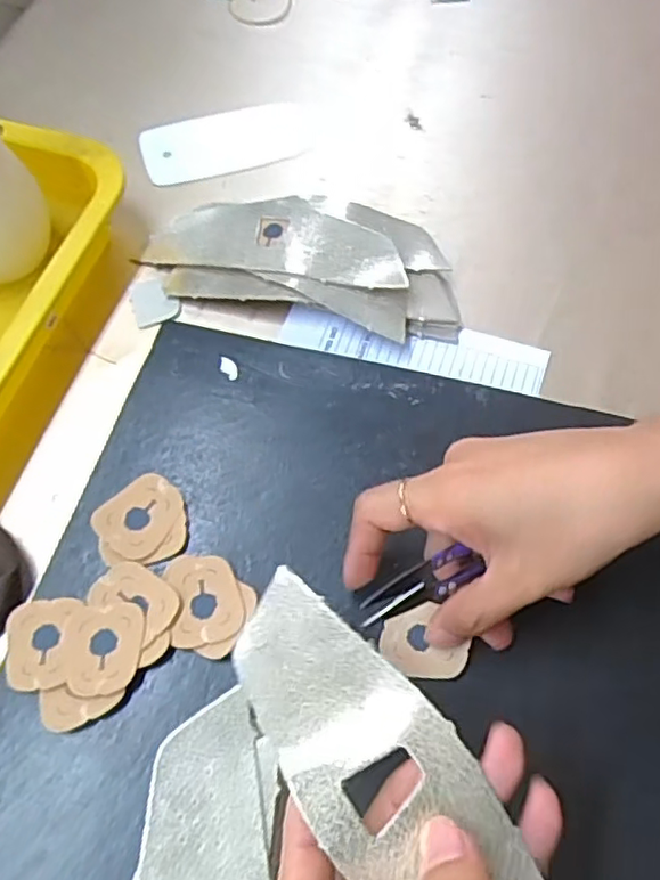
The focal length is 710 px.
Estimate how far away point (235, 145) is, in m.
0.47
